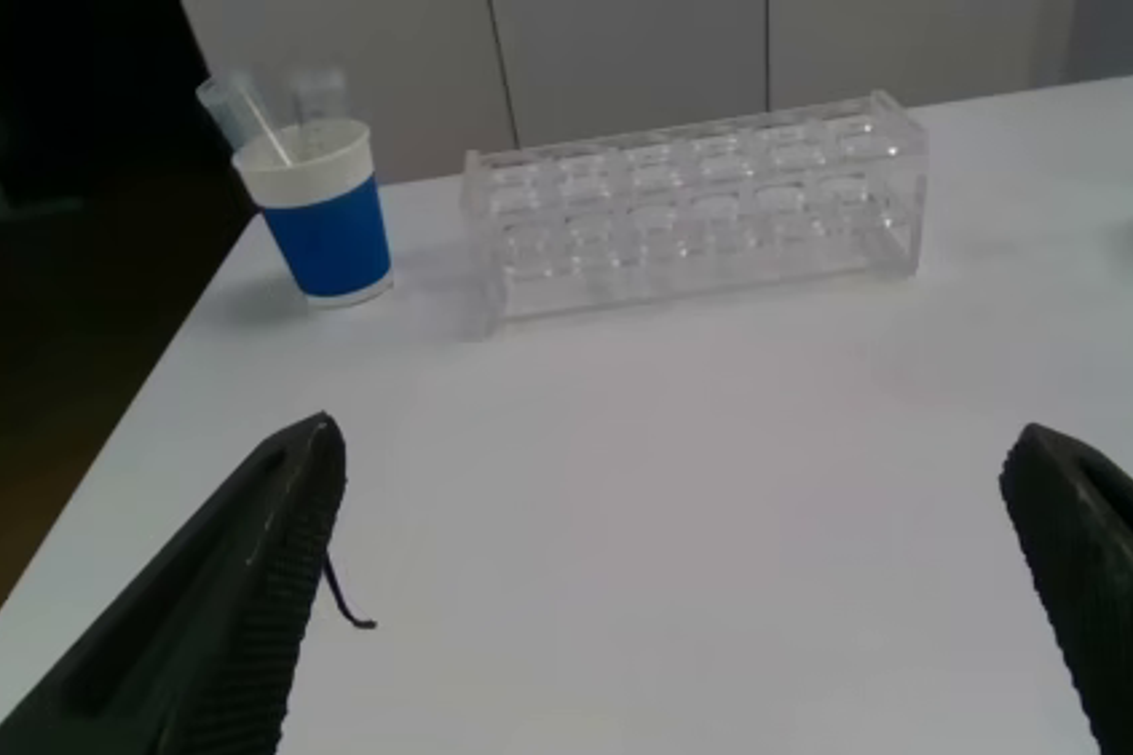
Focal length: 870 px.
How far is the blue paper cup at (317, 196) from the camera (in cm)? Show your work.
Physical span: about 10.0 cm
Opposite edges: (296, 132), (353, 302)
Apparent span = sqrt((353 - 296)^2 + (302 - 132)^2) = 179 px
Distance = focal length * physical span / apparent span = 870 * 10.0 / 179 = 48.6 cm
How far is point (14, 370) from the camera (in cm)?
221.7
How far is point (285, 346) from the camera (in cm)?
50.0
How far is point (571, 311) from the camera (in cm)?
48.1
